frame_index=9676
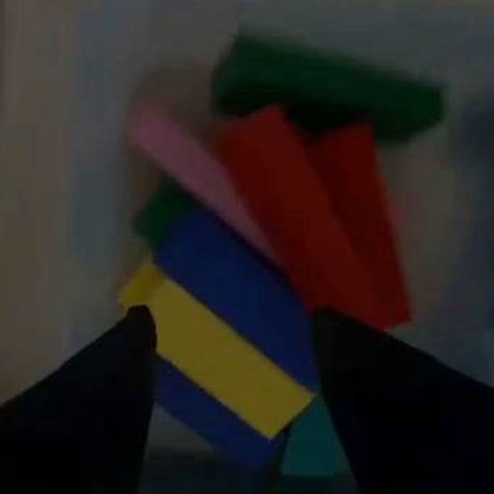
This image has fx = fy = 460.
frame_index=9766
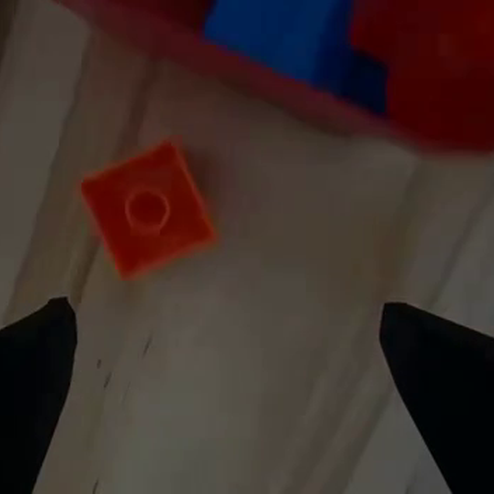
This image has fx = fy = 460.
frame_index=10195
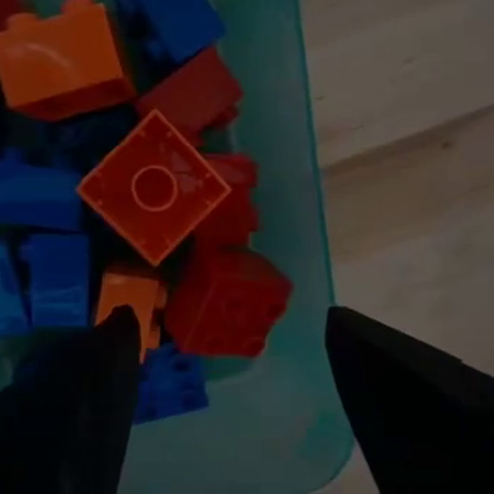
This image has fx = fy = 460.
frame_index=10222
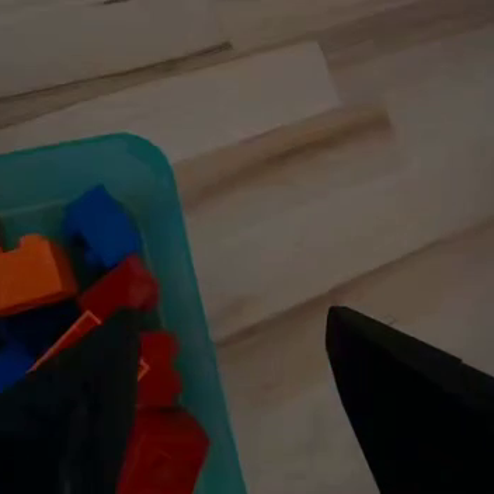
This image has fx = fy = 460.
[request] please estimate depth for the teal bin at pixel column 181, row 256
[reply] 17.5 cm
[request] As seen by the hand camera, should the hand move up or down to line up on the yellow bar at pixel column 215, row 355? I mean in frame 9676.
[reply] Down
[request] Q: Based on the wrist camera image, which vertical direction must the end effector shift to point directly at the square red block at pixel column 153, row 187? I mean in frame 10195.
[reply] Up
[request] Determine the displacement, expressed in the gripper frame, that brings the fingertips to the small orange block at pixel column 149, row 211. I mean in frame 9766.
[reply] 2.4 cm left, 1.9 cm up, 3.2 cm forward
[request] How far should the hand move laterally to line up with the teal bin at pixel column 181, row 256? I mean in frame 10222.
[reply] 1.6 cm left
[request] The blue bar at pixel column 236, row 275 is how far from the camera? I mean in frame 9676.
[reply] 15.4 cm
